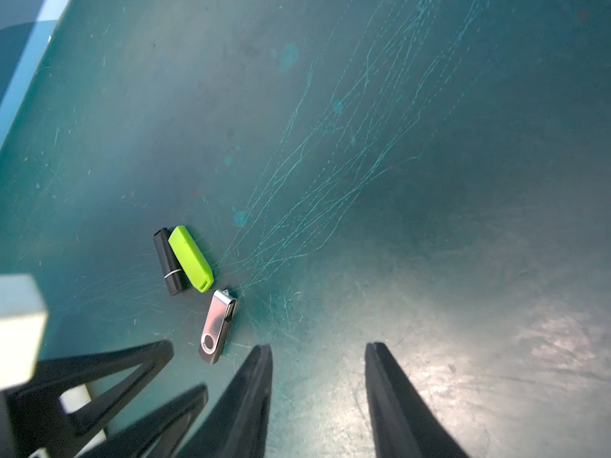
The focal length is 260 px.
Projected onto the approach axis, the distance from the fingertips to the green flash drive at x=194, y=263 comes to 11.8 cm.
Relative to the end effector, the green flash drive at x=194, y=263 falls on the left.
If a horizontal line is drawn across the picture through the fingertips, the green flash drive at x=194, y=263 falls above it.
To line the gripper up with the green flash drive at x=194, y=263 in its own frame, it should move 10.2 cm to the left and 4.2 cm down.
